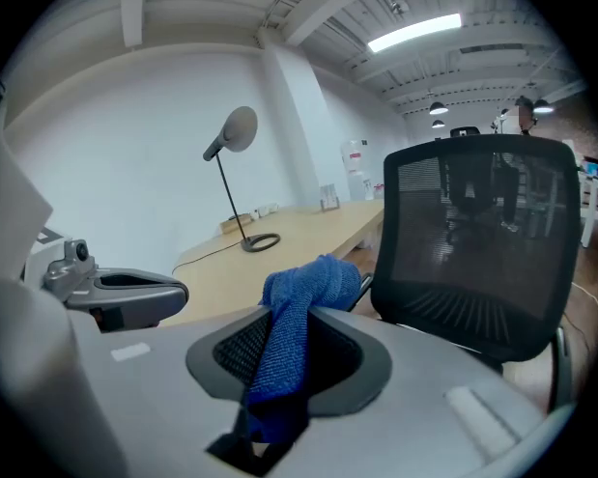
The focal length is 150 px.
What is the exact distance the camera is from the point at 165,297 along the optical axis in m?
0.094

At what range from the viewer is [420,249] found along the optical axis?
0.294 meters

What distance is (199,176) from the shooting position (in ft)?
3.093

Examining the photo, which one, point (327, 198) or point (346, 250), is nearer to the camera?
point (346, 250)

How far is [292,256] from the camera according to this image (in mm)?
423

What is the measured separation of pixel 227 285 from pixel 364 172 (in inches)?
84.49

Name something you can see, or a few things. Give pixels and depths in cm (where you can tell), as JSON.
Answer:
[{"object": "cloth", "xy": [301, 298], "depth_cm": 10.1}, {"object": "chair", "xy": [480, 241]}]

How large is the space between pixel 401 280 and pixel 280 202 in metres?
1.272

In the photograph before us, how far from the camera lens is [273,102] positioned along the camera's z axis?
118.7 cm

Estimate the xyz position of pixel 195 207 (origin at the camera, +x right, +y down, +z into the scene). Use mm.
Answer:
(-795, -243, 962)

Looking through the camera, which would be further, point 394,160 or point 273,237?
point 273,237

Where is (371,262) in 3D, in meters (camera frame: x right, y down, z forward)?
(0.791, 0.255, 1.501)

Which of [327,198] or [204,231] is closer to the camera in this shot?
[327,198]

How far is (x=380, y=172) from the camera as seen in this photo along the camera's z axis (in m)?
2.733

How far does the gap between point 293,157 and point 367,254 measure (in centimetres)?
137.1

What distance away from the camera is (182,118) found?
0.743m

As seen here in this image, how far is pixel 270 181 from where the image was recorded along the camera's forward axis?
1.333m

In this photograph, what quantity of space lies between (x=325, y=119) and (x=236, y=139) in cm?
143.6
